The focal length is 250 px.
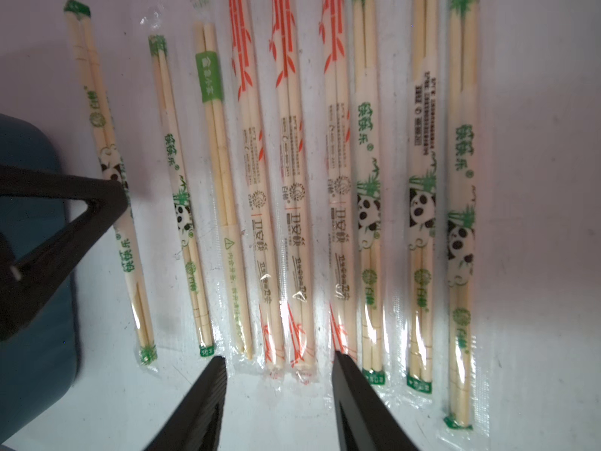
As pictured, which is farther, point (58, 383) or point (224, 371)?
point (58, 383)

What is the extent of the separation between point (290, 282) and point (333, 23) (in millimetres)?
131

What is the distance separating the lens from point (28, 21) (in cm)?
19.2

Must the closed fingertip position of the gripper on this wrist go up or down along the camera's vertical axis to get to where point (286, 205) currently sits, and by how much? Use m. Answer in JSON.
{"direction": "up", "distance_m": 0.061}

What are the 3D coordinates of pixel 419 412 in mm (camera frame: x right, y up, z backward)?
(64, -94, -141)

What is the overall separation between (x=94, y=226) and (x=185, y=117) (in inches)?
3.23

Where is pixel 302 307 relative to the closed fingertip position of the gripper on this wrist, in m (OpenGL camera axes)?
(0.006, 0.006, -0.055)

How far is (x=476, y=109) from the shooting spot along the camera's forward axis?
0.402 ft

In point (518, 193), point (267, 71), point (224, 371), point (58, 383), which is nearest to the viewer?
point (224, 371)

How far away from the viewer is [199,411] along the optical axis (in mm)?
65

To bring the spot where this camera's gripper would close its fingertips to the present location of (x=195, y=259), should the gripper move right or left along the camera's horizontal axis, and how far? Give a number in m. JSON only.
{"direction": "left", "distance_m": 0.065}

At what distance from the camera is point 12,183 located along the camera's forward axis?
0.10m

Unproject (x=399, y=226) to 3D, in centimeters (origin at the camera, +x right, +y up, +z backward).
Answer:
(5.1, 0.0, -13.6)

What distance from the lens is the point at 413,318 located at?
13.5cm

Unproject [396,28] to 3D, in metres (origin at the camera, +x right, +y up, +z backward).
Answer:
(0.048, 0.093, -0.130)

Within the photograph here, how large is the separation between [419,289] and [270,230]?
8.5cm

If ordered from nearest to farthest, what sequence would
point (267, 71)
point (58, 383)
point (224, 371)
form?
point (224, 371) < point (267, 71) < point (58, 383)

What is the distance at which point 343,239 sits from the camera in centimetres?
14.0

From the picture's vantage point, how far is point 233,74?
5.94 inches

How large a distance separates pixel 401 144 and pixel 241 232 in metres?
0.10

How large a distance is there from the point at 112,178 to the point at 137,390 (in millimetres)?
155

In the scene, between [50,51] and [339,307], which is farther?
[50,51]

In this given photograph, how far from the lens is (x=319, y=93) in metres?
0.14

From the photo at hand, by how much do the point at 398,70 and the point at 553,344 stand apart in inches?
5.60

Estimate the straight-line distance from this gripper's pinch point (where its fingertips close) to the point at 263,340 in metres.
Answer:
0.07

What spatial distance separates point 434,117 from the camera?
125 mm

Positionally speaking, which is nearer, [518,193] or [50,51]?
[518,193]
